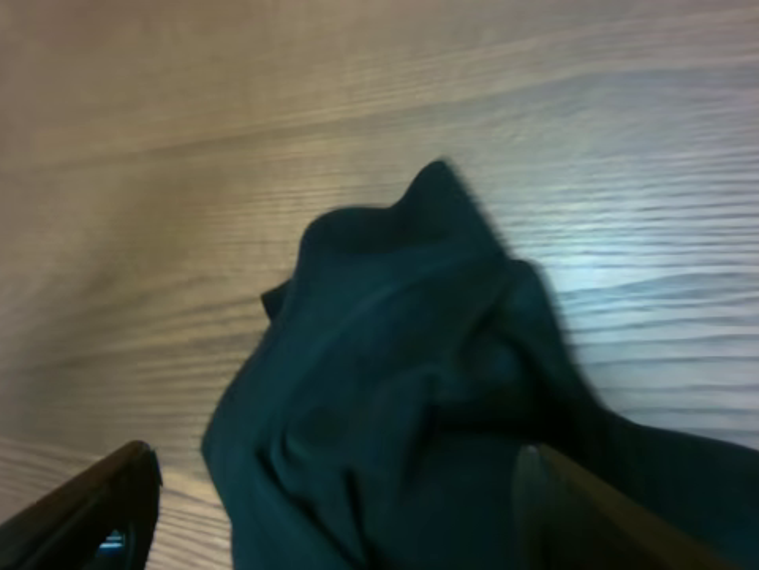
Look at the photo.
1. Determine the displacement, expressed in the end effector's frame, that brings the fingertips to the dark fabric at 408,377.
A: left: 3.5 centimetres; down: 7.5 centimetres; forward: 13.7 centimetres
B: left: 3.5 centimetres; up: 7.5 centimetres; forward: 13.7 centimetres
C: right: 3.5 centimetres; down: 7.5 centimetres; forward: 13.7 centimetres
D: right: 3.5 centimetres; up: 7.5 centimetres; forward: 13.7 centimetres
C
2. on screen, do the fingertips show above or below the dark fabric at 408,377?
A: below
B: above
A
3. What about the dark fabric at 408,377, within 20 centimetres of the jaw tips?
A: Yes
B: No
A
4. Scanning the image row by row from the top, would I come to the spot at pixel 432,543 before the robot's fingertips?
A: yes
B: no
B
